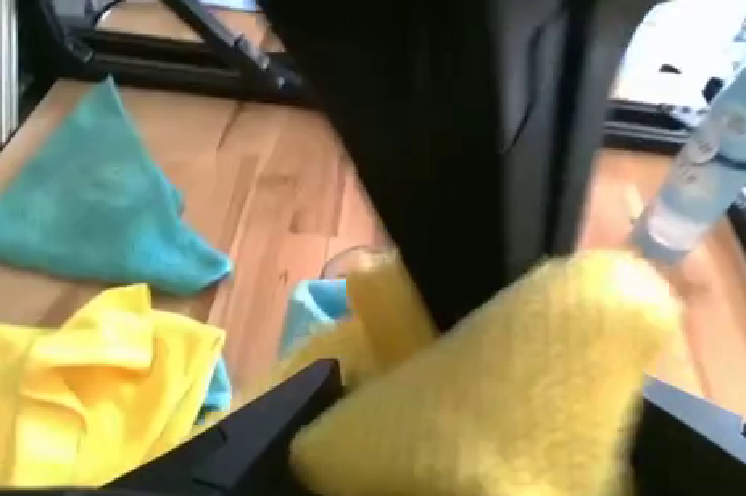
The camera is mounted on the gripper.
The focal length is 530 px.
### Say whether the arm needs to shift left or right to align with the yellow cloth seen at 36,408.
Left

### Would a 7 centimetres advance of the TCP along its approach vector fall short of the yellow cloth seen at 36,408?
Yep

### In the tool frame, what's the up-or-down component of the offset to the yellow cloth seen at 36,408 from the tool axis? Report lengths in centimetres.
Down: 11.5 centimetres

